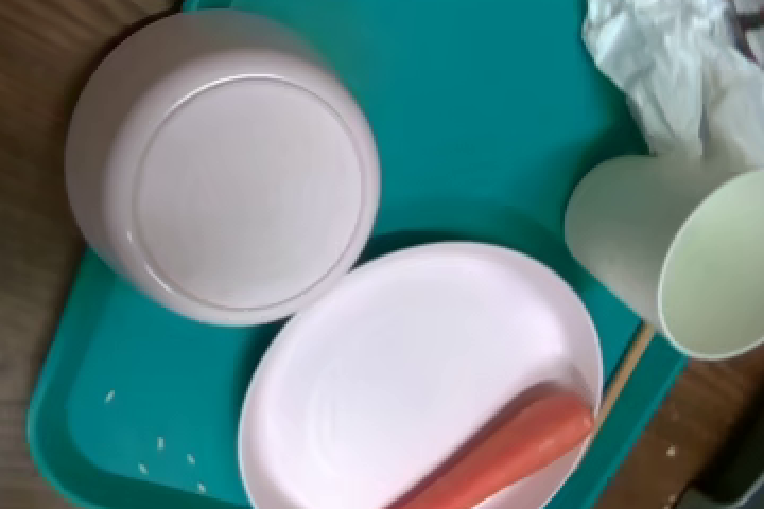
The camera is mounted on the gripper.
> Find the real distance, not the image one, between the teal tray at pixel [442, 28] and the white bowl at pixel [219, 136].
Roughly 119 mm
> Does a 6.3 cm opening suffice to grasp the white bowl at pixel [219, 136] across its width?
Nope
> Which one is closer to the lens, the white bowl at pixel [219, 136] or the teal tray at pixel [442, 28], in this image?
The white bowl
